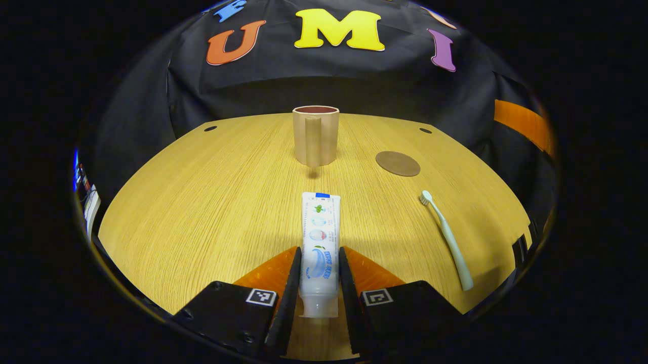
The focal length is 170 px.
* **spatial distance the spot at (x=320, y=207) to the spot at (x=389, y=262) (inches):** 3.7
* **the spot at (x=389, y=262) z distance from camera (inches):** 5.3
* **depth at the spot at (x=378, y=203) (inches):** 7.9
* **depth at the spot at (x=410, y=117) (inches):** 21.3
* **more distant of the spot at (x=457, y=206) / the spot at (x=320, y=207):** spot at (x=457, y=206)
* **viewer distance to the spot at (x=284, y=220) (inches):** 7.0
